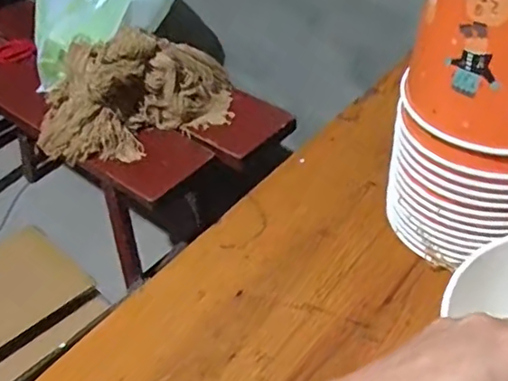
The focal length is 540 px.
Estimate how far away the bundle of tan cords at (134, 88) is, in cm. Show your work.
Opposite edges: (45, 96), (232, 96)
True span ≈ 34.2 cm
Span in pixels = 232 - 45 = 187 px
Depth = focal length * true span / span in pixels = 540 * 34.2 / 187 = 98.8 cm
